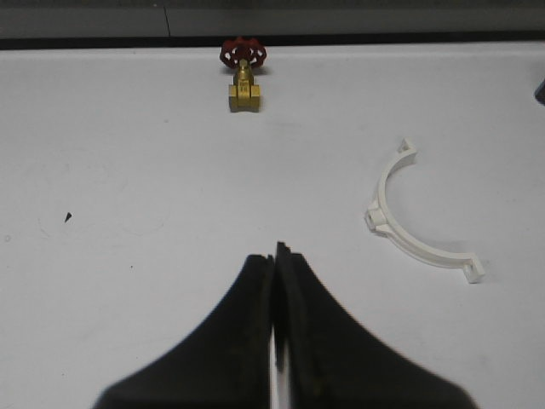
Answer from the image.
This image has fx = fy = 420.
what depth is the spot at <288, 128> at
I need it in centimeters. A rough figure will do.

Close to 45 centimeters.

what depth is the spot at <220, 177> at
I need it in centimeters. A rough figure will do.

Close to 41 centimeters.

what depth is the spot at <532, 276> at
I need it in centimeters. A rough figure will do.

Close to 37 centimeters.

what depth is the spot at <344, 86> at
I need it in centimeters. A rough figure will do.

Close to 49 centimeters.

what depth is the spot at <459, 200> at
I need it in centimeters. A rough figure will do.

Close to 41 centimeters.

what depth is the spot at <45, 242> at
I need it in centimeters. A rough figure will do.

Close to 37 centimeters.

